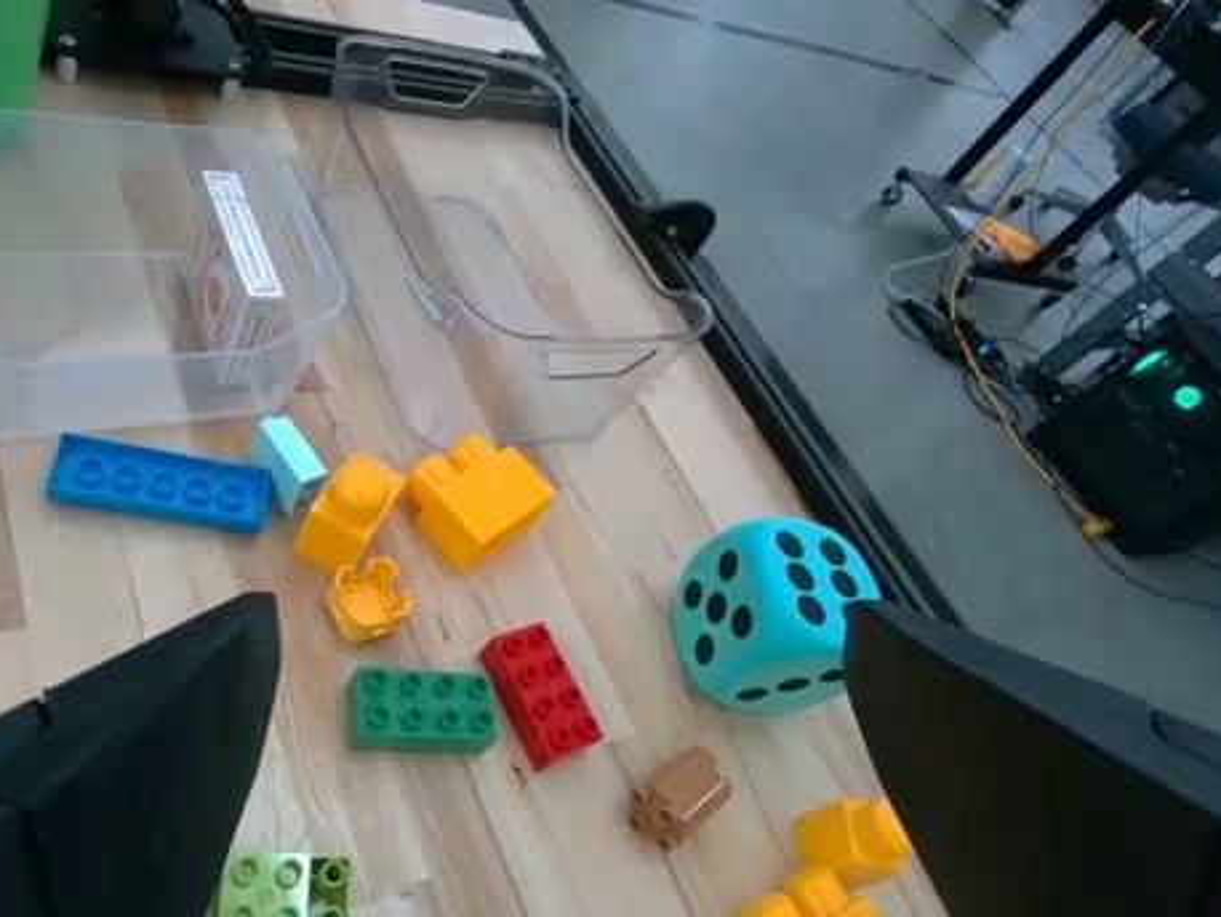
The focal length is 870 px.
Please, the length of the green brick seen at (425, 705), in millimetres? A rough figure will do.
68 mm
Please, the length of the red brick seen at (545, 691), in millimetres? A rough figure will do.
66 mm
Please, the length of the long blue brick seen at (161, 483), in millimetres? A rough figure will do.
100 mm
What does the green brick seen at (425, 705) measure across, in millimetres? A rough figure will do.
36 mm
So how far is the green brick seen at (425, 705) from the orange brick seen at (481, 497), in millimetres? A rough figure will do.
118 mm
